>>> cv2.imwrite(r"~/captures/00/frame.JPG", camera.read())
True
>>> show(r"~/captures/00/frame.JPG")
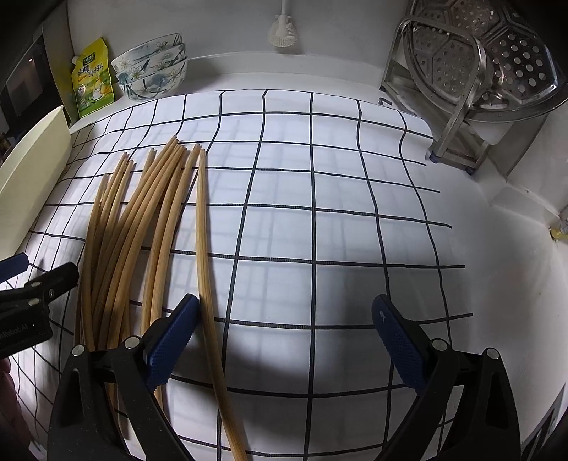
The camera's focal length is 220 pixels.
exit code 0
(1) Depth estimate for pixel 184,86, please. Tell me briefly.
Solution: 280 mm.
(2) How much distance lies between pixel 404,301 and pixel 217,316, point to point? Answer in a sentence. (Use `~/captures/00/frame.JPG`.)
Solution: That's roughly 114 mm.
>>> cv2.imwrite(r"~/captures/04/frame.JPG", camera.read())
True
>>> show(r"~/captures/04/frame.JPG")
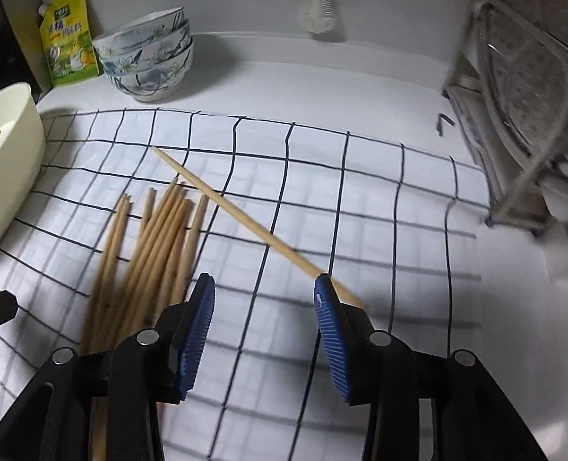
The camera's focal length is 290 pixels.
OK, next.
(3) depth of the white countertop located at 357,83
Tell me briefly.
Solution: Around 332 mm.
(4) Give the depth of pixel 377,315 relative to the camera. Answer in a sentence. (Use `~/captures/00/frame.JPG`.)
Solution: It's 99 mm away.
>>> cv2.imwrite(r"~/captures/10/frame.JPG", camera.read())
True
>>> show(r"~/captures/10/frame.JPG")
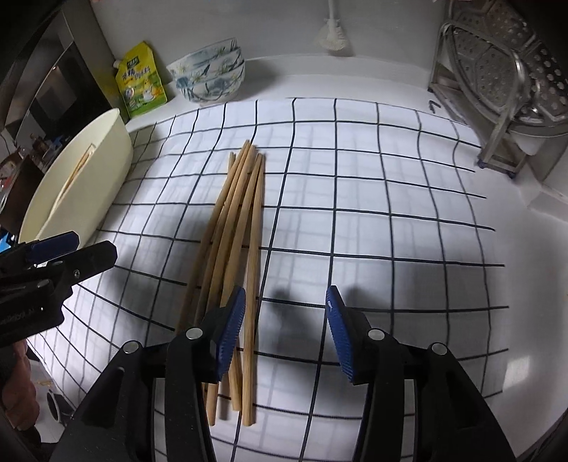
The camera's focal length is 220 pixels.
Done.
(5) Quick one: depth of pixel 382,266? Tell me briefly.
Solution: About 151 mm from the camera.
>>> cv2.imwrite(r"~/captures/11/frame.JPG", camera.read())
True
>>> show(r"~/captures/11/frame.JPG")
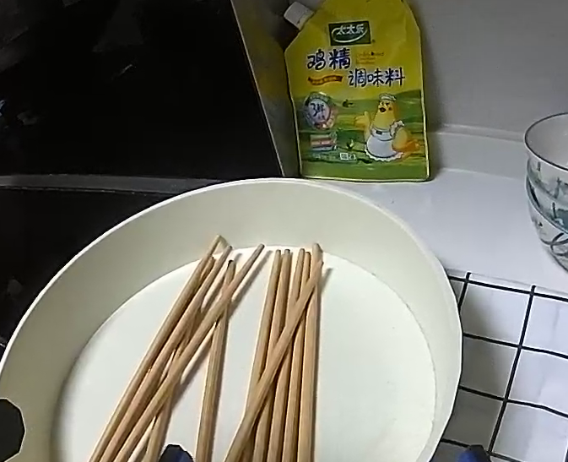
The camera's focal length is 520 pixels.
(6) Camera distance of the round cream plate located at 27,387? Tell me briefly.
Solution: 322 mm or so.
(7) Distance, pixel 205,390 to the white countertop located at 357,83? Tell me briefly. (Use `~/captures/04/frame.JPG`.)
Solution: About 367 mm apart.
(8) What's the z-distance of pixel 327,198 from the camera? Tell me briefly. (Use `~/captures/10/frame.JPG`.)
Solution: 184 mm from the camera.
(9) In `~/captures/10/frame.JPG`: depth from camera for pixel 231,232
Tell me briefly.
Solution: Around 177 mm.
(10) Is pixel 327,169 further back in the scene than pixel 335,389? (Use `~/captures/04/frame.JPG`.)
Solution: yes
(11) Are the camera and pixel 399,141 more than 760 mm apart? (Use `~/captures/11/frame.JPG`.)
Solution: no
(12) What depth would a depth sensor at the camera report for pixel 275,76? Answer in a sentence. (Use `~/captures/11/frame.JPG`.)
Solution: It's about 461 mm away.
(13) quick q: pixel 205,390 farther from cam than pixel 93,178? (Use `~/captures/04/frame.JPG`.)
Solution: no
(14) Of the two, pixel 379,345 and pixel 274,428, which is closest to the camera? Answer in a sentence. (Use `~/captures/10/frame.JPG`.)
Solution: Pixel 379,345 is closer.
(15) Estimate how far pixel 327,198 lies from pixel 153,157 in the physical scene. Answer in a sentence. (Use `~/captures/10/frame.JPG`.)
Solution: I get 249 mm.
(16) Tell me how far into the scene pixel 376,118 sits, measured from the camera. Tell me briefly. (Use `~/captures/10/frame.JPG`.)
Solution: Roughly 194 mm.
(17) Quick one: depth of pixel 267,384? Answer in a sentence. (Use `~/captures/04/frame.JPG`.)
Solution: I'd estimate 164 mm.
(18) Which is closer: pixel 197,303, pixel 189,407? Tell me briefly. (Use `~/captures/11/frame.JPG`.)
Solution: Pixel 189,407, it seems.
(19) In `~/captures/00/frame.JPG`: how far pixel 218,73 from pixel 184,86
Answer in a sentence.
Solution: It comes to 69 mm.
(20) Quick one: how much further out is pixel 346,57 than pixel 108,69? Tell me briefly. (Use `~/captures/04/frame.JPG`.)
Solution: Roughly 82 mm.
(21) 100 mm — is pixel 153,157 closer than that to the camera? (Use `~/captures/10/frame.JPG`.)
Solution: no
